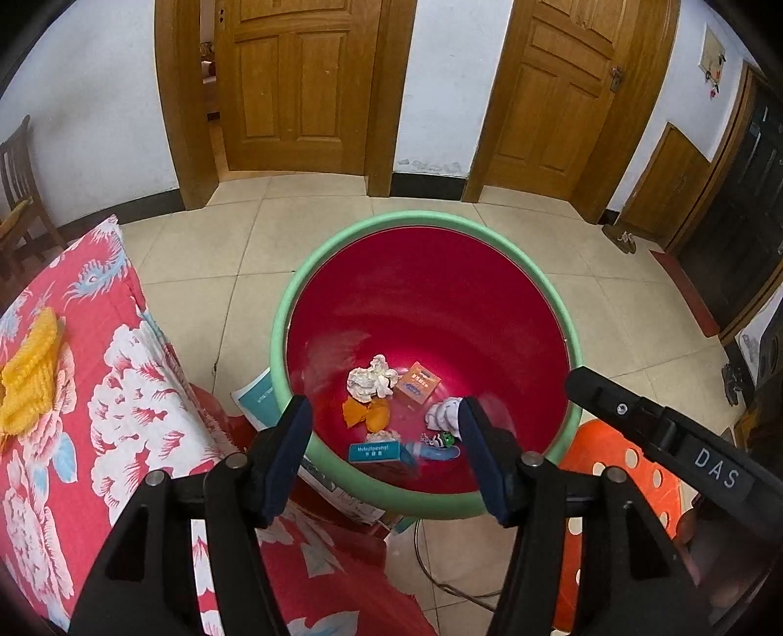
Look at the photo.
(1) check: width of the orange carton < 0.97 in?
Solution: no
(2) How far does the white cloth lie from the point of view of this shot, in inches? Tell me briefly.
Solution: Close to 14.6 in.
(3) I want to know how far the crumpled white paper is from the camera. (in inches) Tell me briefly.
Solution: It's about 15.9 in away.
